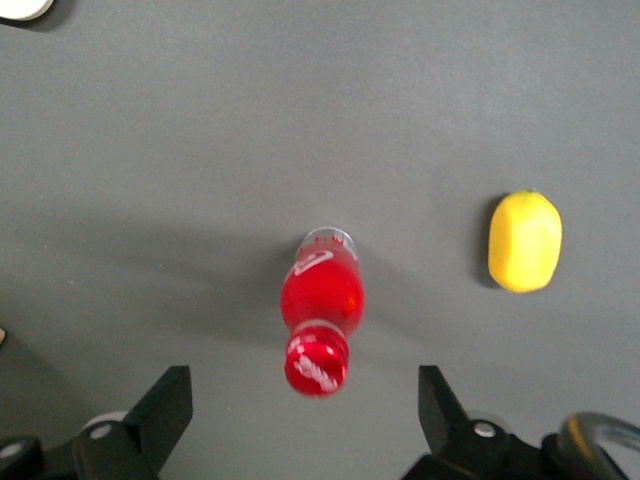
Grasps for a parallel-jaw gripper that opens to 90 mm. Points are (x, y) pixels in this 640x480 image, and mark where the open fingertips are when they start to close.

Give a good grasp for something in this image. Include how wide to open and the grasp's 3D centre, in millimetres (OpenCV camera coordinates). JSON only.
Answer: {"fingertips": [[462, 237], [566, 247]], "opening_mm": 88, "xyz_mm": [159, 2, 320]}

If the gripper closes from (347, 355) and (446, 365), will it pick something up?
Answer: No

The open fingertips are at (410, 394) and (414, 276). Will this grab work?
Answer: No

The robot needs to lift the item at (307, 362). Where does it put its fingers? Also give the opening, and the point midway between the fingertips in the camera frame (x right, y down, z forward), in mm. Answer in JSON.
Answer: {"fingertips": [[268, 333], [368, 340]], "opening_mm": 50, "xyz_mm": [-3, 47, 190]}

